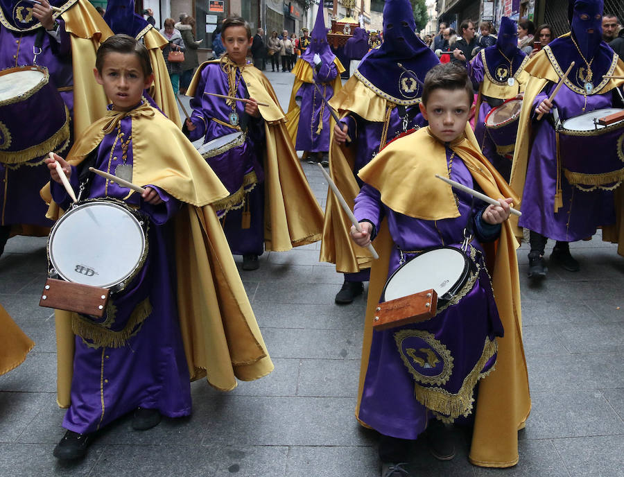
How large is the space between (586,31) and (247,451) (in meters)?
3.53

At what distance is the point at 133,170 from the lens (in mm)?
2348

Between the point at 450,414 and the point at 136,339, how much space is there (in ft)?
4.39

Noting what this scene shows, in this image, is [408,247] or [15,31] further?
[15,31]

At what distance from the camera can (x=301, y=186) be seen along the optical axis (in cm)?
461

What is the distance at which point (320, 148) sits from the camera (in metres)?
8.12

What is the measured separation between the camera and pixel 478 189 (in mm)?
2252

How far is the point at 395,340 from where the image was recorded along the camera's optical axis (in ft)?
6.95

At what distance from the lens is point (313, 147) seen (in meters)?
8.17

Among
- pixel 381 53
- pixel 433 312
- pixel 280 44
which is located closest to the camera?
pixel 433 312

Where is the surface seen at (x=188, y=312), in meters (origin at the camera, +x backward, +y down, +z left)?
(-2.70, 0.34, 0.57)

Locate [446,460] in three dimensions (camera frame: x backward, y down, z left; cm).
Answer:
(-236, 89, -54)

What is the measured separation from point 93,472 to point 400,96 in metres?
2.57

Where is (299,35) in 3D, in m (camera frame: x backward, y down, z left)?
(-41.56, -14.37, 0.91)

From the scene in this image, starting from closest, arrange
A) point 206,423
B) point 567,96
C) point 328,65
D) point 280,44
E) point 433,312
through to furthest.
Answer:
point 433,312 < point 206,423 < point 567,96 < point 328,65 < point 280,44

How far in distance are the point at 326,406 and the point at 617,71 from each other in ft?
10.3

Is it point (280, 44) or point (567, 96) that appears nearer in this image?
point (567, 96)

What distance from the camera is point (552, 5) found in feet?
48.6

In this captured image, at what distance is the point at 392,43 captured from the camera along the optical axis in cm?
349

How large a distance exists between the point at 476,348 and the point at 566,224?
2.71m

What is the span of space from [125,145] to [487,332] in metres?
1.59

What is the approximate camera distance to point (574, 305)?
395 centimetres

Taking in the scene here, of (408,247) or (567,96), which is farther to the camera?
(567,96)
